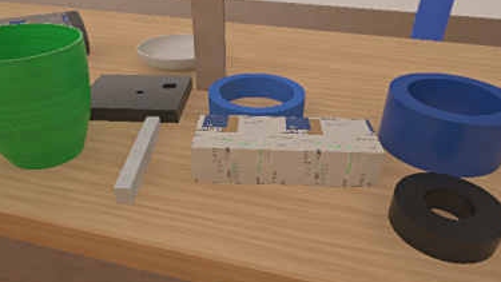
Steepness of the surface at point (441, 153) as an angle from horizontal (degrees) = 90 degrees
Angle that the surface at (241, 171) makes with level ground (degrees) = 90 degrees
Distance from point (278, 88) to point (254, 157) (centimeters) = 15.5 cm
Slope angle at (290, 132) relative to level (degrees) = 0 degrees
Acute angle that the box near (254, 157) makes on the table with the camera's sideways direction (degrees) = 2 degrees
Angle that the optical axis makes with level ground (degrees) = 31 degrees
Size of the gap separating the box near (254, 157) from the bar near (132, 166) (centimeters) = 4.0 cm
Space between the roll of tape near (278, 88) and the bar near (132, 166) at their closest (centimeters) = 5.1 cm
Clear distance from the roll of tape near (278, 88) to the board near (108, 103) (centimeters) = 2.7 cm
